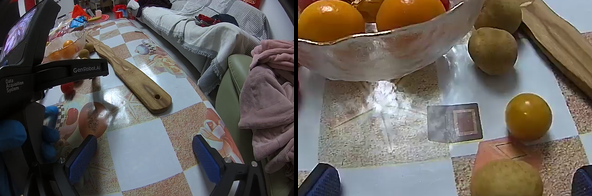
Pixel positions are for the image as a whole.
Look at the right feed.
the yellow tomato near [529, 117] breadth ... 20mm
